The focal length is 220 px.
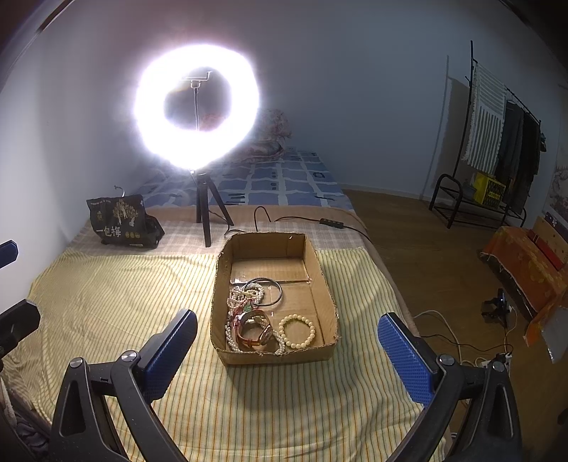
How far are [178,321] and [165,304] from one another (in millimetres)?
331

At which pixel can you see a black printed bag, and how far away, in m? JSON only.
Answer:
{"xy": [122, 221], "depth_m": 0.457}

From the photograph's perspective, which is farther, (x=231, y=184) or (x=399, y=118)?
(x=399, y=118)

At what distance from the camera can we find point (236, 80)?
345mm

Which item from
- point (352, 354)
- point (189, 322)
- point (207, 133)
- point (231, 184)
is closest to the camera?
point (189, 322)

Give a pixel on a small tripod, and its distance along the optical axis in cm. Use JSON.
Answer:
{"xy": [204, 213], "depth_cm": 51.3}

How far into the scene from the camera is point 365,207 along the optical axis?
1570mm

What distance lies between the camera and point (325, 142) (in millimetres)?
1607

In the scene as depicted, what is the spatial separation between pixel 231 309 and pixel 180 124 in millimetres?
410

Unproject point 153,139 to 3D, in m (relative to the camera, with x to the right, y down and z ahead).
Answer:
(-0.306, -0.249, 0.393)

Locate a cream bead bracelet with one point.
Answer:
(296, 331)

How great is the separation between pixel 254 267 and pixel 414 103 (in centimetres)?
194.3

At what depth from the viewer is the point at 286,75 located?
1270mm

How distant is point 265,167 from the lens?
114.0cm

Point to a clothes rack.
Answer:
(497, 141)

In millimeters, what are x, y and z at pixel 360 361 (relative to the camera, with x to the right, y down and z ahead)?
(118, 181, 299)

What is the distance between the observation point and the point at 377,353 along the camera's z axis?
30.4 centimetres

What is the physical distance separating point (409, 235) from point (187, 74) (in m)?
1.444

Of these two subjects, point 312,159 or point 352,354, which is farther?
point 312,159

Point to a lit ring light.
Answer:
[197, 106]

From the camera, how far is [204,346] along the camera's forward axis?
11.97 inches

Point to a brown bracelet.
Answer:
(254, 328)

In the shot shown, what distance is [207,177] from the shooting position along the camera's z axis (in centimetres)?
49.3
